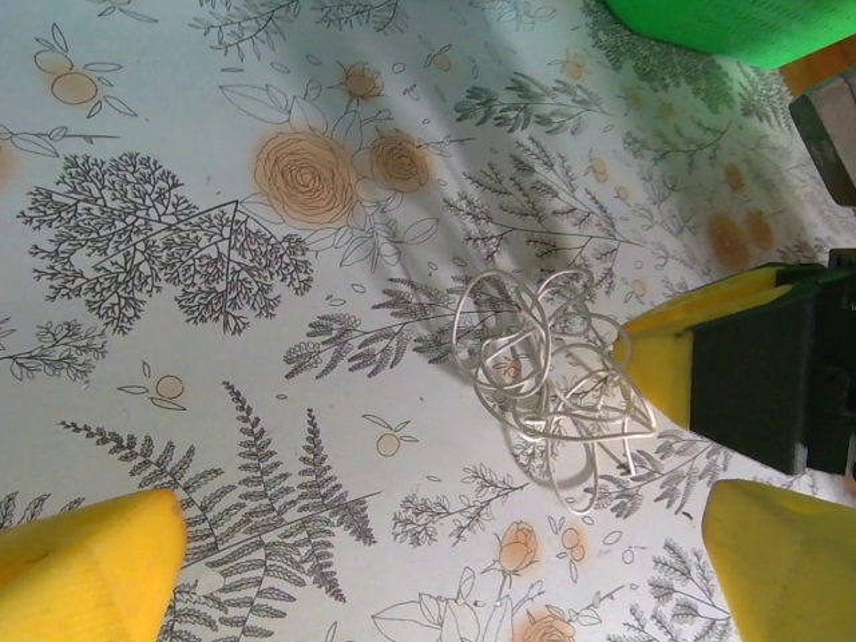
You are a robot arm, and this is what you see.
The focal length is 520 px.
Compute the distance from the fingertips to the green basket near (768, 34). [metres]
0.393 m

